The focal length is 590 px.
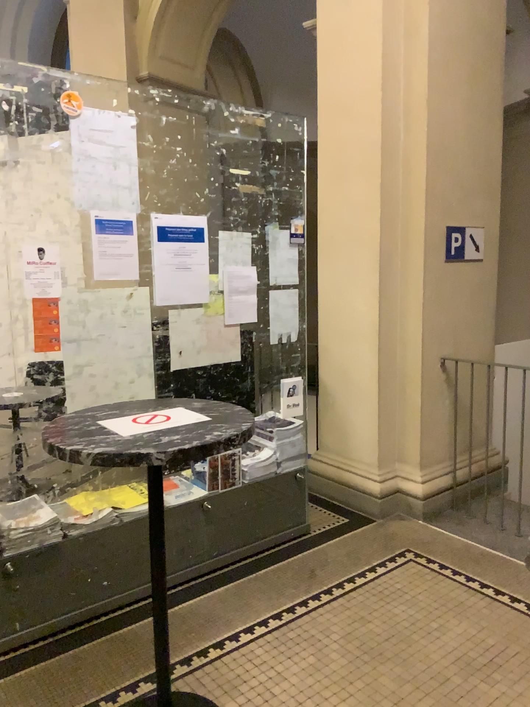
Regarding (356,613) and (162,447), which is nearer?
(162,447)

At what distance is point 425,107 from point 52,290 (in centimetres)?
246

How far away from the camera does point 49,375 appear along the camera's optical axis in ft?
8.09

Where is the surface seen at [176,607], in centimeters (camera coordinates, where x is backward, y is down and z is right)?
(-273, 122, -41)

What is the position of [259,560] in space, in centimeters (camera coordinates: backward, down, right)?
(-318, 117, -2)

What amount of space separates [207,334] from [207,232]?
507 mm

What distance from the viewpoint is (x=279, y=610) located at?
270cm

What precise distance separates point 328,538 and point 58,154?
249cm

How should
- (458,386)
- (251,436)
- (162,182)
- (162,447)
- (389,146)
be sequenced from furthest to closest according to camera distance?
(458,386)
(389,146)
(251,436)
(162,182)
(162,447)

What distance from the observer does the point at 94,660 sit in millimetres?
2389

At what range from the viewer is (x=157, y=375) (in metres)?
2.83

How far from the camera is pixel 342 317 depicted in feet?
12.6

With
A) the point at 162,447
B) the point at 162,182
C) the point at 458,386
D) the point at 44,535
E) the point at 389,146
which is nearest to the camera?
the point at 162,447

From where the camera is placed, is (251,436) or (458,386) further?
(458,386)

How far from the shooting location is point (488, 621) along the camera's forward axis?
2.60m

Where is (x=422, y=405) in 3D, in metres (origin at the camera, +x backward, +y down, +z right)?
(-3.76, 0.39, 1.02)

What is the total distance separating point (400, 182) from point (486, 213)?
2.45 feet

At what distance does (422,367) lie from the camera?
3.72 meters

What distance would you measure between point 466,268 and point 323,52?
1.65m

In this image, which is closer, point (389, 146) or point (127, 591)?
point (127, 591)

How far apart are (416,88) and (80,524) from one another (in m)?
3.04

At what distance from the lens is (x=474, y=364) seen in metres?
3.94

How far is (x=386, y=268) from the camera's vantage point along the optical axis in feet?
12.2
